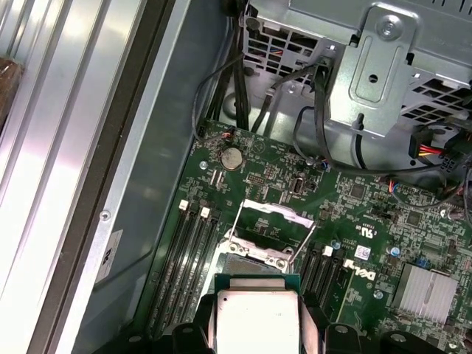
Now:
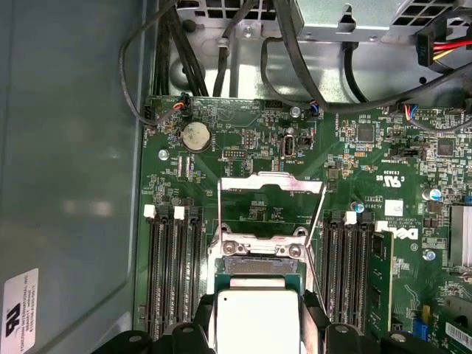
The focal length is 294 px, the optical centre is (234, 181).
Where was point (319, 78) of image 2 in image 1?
[335, 139]
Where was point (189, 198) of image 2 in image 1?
[213, 203]
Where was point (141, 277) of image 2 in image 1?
[161, 251]
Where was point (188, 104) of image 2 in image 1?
[233, 134]
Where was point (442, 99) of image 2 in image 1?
[423, 181]
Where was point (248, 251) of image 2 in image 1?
[246, 254]
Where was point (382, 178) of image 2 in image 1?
[360, 228]
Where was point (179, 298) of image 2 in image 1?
[185, 274]
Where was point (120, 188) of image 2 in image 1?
[168, 183]
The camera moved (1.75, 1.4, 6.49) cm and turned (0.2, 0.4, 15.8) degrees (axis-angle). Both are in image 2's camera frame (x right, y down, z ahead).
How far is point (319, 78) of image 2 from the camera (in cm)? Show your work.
Same point in image 1: (335, 139)
Lens distortion: small
With the camera's turn undone = (335, 139) rotated by (-0.2, -0.4, -15.8) degrees = (318, 115)
Parallax in y = 115 − 78 = 37 px
Pixels from centre = 115 − 181 = -66 px
Depth = (focal length × move down − pixels from centre × move ahead) ÷ parallax = (294 × 1.4 − (-66) × 6.49) ÷ 37 = (411.6 − (-428.34)) ÷ 37 = 839.94 ÷ 37 = 22.7 cm
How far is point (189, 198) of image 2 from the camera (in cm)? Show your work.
Same point in image 1: (213, 203)
Lens distortion: small
With the camera's turn undone = (213, 203) rotated by (-0.2, -0.4, -15.8) degrees = (218, 209)
Parallax in x = 218 − 189 = 29 px
Pixels from centre = 218 − 234 = -16 px
Depth = (focal length × move right − pixels from centre × move ahead) ÷ parallax = (294 × 1.75 − (-16) × 6.49) ÷ 29 = (514.5 − (-103.84)) ÷ 29 = 618.34 ÷ 29 = 21.3 cm
